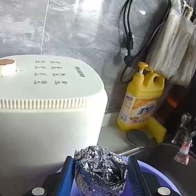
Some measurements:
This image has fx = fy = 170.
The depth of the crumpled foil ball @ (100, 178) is 11.7 centimetres.
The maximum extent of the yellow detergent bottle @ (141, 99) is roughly 22.5 centimetres.
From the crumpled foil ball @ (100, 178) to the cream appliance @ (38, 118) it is 9.8 centimetres.
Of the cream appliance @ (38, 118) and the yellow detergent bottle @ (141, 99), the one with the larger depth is the yellow detergent bottle.
